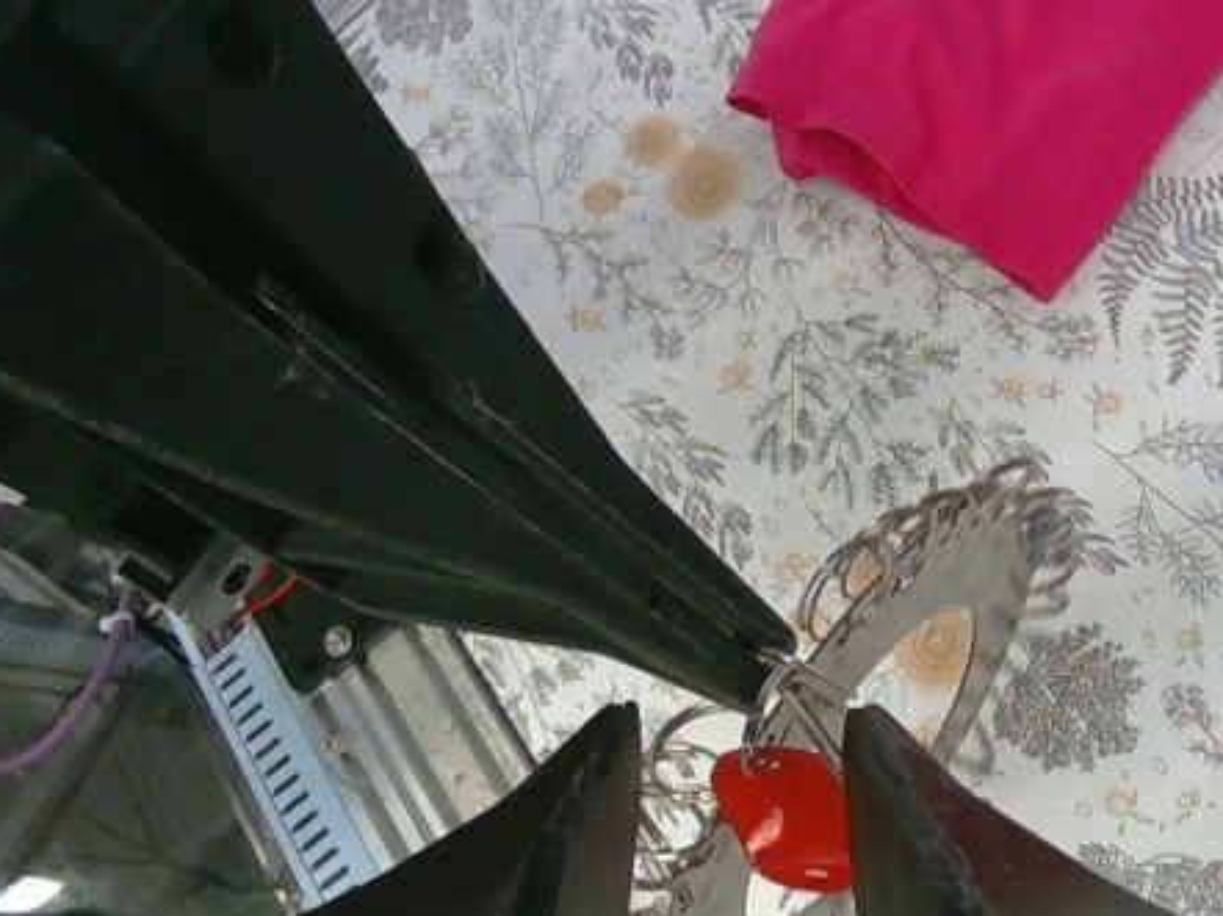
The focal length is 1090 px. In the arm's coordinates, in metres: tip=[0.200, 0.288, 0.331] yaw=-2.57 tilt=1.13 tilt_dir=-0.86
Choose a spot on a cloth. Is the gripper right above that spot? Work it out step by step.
Cloth: pixel (989, 70)
Spot straight below the gripper: (794, 742)
Error right in the image ~ 0.030 m
Error up in the image ~ 0.323 m
Image right, in the arm's axes = (cos(yaw), sin(yaw)) = (cos(-2.57), sin(-2.57)) = (-0.841, -0.541)
Image up, in the arm's axes = (-sin(yaw), cos(yaw)) = (0.541, -0.841)
Move = error right * image right + error up * image up = 0.030 * (-0.841, -0.541) + 0.323 * (0.541, -0.841) = (0.150, -0.288) m
Target = tip + move = (0.200, 0.288) + (0.150, -0.288) = (0.350, 0.000) m
Length of the move = sqrt(0.150**2 + (-0.288)**2) = 0.325 m
Lined up (within 0.02 m)? 0.325 >= 0.02, so no
